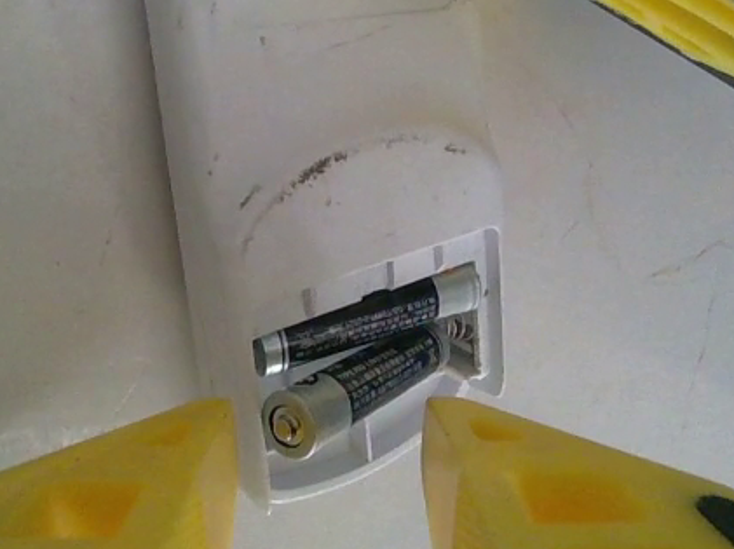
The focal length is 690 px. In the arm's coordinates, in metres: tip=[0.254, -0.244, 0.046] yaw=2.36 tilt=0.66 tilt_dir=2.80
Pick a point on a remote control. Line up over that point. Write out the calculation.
Remote control: at (318, 108)
Spot straight below the gripper: (307, 415)
Offset right in the picture ≈ 0.006 m
Offset up in the picture ≈ 0.044 m
Picture right, in the arm's axes = (cos(yaw), sin(yaw)) = (cos(2.36), sin(2.36)) = (-0.710, 0.704)
Picture up, in the arm's axes = (-sin(yaw), cos(yaw)) = (-0.704, -0.710)
Move = offset right × picture right + offset up × picture up = 0.006 × (-0.710, 0.704) + 0.044 × (-0.704, -0.710) = (-0.035, -0.027) m
New position = tip + move = (0.254, -0.244) + (-0.035, -0.027) = (0.219, -0.271) m
Distance to move = √((-0.035)² + (-0.027)²) = 0.044 m
Already lined up (within 0.02 m)? 0.044 ≥ 0.02, so no
